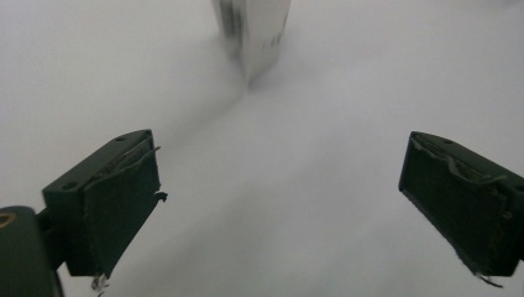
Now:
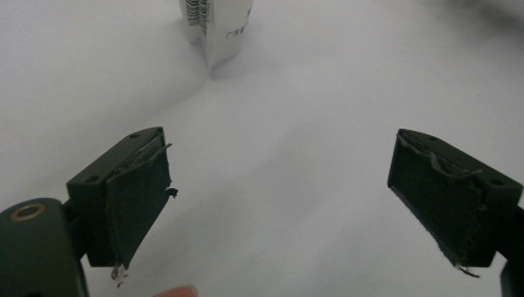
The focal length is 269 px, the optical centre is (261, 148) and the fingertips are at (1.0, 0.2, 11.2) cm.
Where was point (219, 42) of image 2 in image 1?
[255, 51]
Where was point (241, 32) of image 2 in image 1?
[278, 41]
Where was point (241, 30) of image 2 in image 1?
[278, 38]
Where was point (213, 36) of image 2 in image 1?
[248, 45]
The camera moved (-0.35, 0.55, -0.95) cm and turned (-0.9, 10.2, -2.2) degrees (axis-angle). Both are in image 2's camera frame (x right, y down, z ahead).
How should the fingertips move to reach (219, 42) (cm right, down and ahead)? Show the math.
Same point in image 1: (255, 51)
Lens distortion: small
Corrected for the turn = (255, 51) rotated by (0.9, -10.2, 2.2) degrees = (210, 43)
Shift in x = 210 - 219 = -9 px, too small to triangulate
Estimated depth ≈ 17.1 cm
Right of the camera = (x - centre x) × depth / focal length = (219 - 261) × 17.1 / 269 = -2.7 cm
Down from the camera = (y - centre y) × depth / focal length = (42 - 148) × 17.1 / 269 = -6.7 cm
From the fingertips = (right, down, depth) - fingertips = (-2.7, -6.7, 17.1) - (1.0, 0.2, 11.2) = (-3.7, -6.9, 5.9) cm
Between the fingers? no
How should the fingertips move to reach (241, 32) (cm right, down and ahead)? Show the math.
Same point in image 1: (278, 41)
Lens distortion: small
Corrected for the turn = (278, 41) rotated by (0.9, -10.2, 2.2) degrees = (234, 36)
Shift in x = 234 - 241 = -7 px, too small to triangulate
Estimated depth ≈ 18.7 cm
Right of the camera = (x - centre x) × depth / focal length = (241 - 261) × 18.7 / 269 = -1.4 cm
Down from the camera = (y - centre y) × depth / focal length = (32 - 148) × 18.7 / 269 = -8.1 cm
From the fingertips = (right, down, depth) - fingertips = (-1.4, -8.1, 18.7) - (1.0, 0.2, 11.2) = (-2.4, -8.3, 7.5) cm
Between the fingers? no
